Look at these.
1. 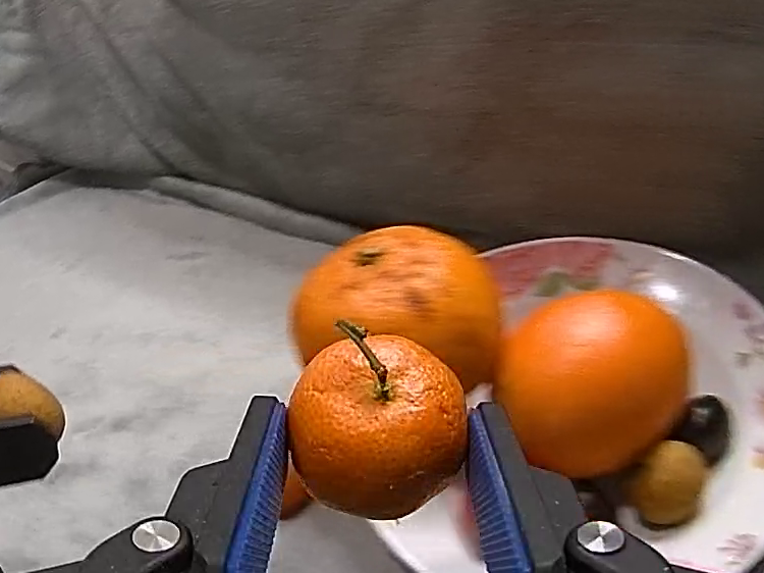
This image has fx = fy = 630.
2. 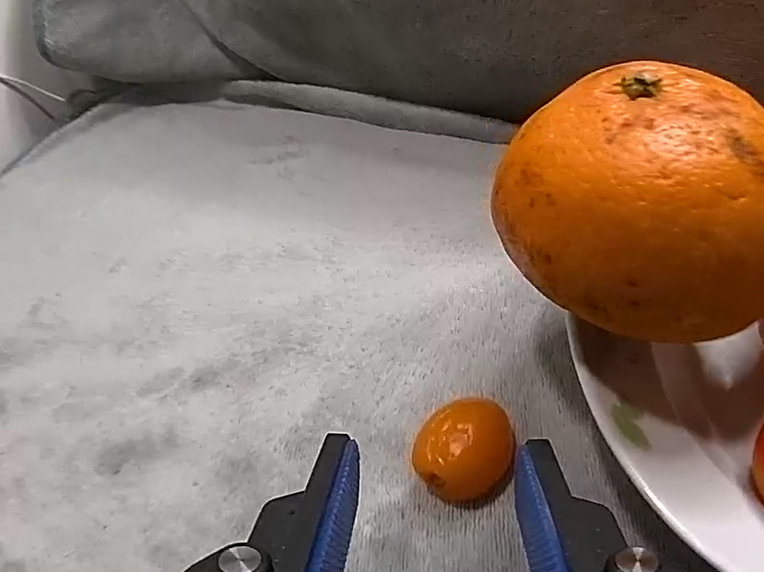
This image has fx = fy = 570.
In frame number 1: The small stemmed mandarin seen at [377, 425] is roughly 4cm across.
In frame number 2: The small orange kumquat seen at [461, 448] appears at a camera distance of 14cm.
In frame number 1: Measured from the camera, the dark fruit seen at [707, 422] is 20cm away.
